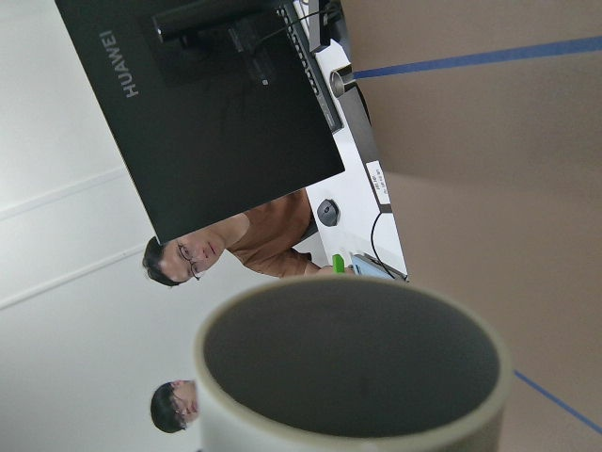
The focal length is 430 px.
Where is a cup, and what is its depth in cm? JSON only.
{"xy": [348, 362], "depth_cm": 15.7}
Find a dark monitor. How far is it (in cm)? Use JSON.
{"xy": [217, 104], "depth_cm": 66.0}
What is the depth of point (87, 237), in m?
2.293
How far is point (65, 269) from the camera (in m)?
2.276
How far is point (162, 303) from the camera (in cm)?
251.1
